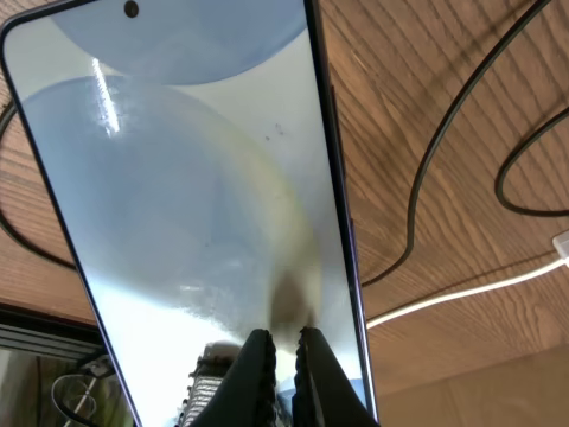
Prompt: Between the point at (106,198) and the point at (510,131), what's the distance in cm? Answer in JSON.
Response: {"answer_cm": 25.2}

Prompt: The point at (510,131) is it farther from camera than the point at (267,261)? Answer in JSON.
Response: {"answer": true}

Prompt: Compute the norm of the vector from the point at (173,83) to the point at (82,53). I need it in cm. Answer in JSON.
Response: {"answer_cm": 2.1}

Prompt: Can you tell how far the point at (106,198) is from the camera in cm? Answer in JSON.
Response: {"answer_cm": 9.3}

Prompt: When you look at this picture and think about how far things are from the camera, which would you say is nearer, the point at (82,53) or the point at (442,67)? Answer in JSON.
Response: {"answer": "point at (82,53)"}

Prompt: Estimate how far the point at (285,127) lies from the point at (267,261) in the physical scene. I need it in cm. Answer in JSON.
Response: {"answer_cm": 3.2}

